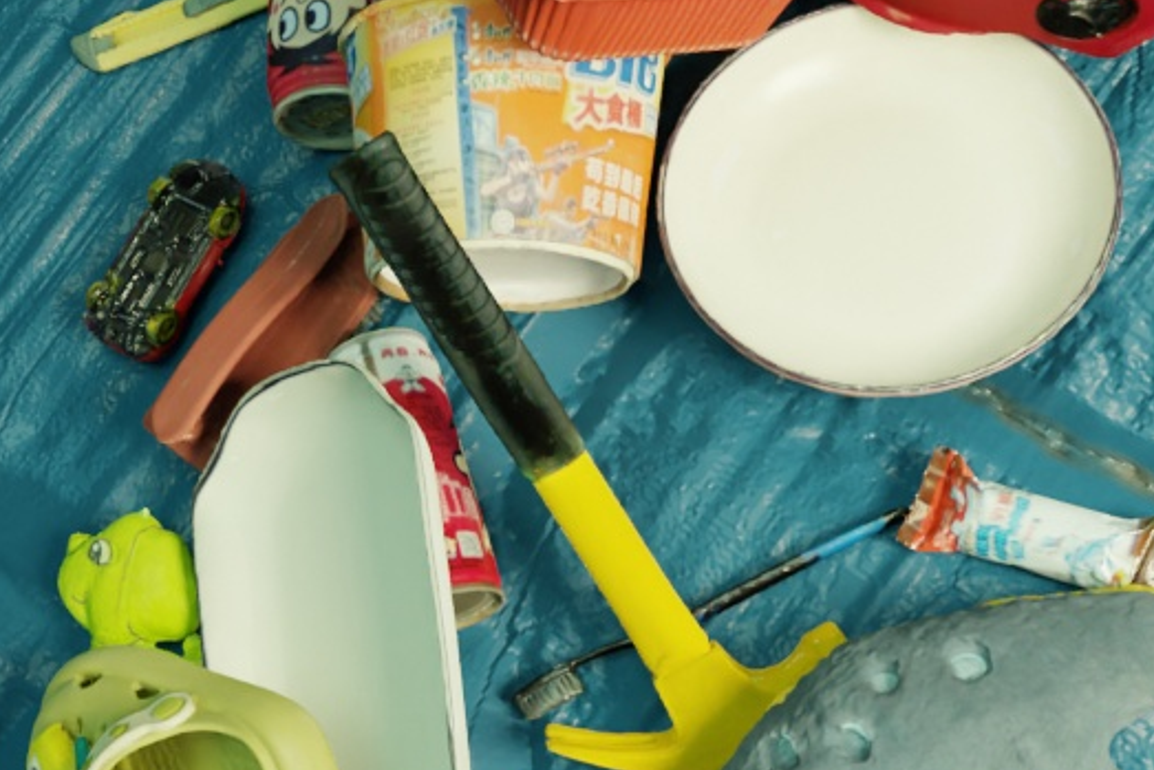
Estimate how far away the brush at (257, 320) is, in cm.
95.2
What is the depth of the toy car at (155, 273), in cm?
100.7
